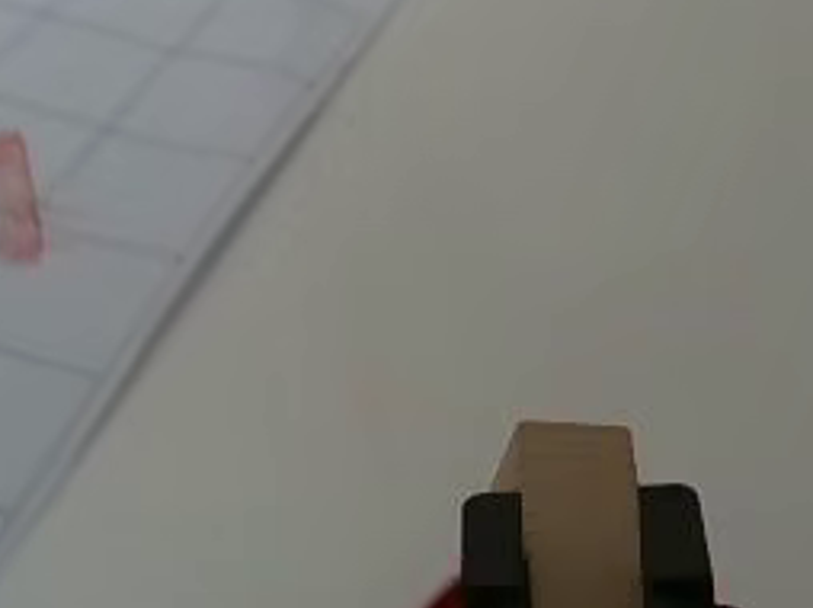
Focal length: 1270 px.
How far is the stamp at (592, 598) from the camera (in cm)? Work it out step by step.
Physical size ≈ 1.4 cm
Opposite edges: (533, 604), (644, 594)
Size in the image = sqrt((644 - 533)^2 + (604 - 594)^2) = 111 px
Distance = focal length * physical size / size in the image = 1270 * 1.4 / 111 = 16.0 cm
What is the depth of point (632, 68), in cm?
33.8
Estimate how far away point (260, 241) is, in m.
0.28
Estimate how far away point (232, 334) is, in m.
0.26
